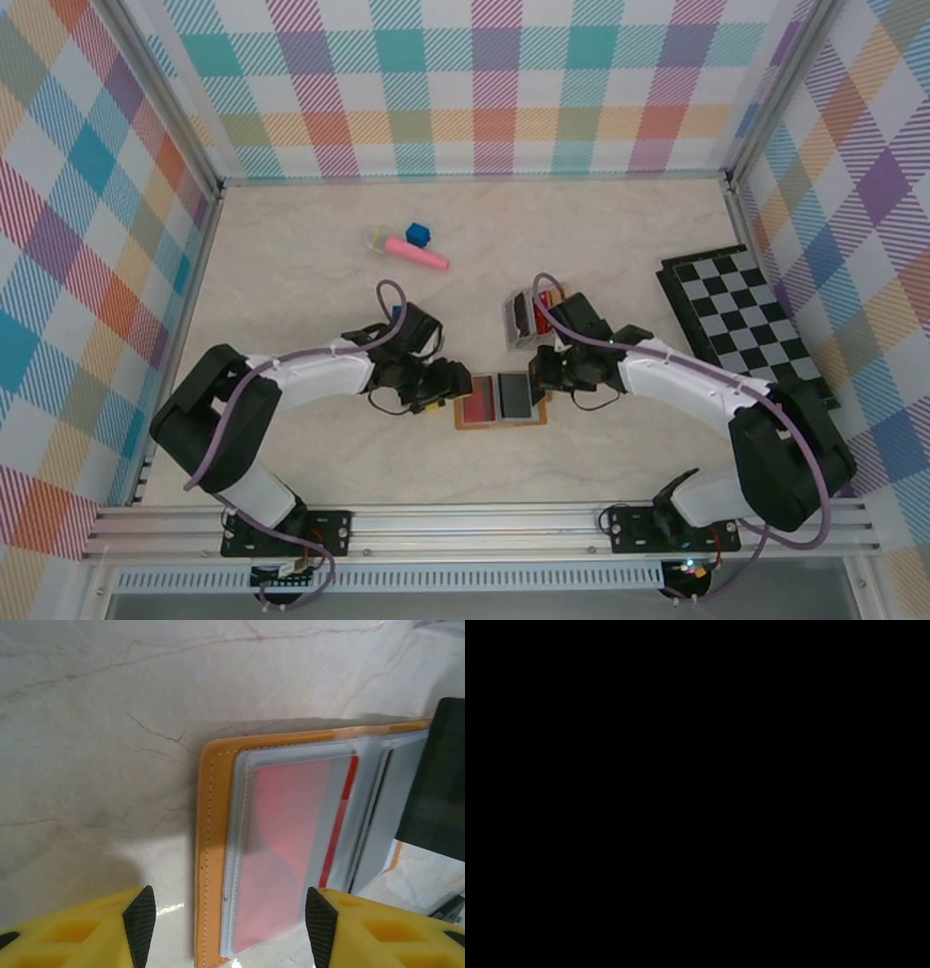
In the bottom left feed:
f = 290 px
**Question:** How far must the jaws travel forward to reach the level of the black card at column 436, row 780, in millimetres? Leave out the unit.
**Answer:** 75

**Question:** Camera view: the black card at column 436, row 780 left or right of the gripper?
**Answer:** right

